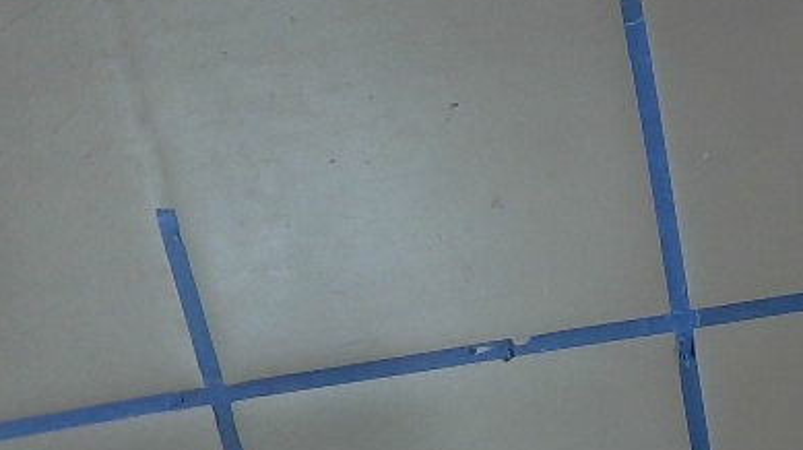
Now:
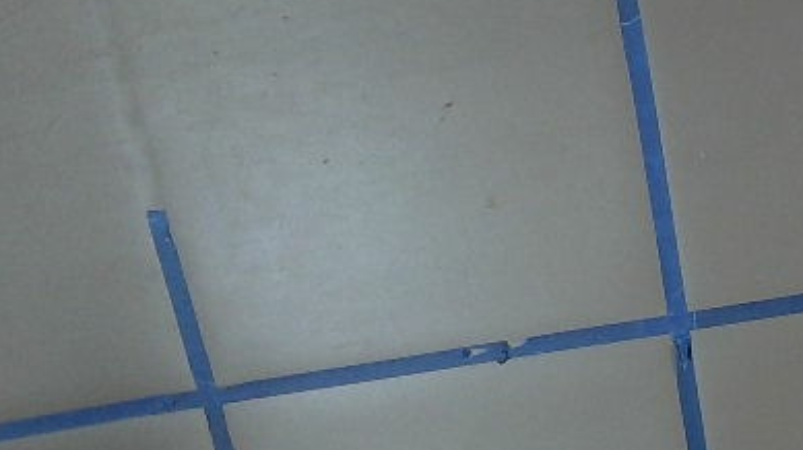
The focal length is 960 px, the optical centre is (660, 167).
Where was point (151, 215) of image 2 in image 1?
[160, 214]
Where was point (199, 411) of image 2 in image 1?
[207, 409]
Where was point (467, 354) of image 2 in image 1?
[472, 351]
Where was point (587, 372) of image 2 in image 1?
[591, 370]
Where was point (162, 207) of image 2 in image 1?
[170, 206]
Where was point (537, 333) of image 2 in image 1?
[542, 331]
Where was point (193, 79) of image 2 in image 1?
[201, 79]
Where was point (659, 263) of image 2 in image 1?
[663, 261]
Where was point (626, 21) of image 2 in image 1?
[630, 22]
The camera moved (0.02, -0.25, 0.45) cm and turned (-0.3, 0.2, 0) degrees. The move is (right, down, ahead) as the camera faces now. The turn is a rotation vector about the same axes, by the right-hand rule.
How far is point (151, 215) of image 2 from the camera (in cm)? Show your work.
Same point in image 1: (160, 214)
Lens distortion: small
With the camera's turn undone = (160, 214) rotated by (0.3, -0.2, 0) degrees = (156, 209)
Shift in y = 209 - 215 = -6 px, too small to triangulate
Depth ≈ 47.7 cm
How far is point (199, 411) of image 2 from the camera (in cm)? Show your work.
Same point in image 1: (207, 409)
Lens distortion: small
With the camera's turn undone = (207, 409) rotated by (0.3, -0.2, 0) degrees = (203, 404)
Shift in y = 404 - 411 = -7 px, too small to triangulate
Depth ≈ 50.1 cm
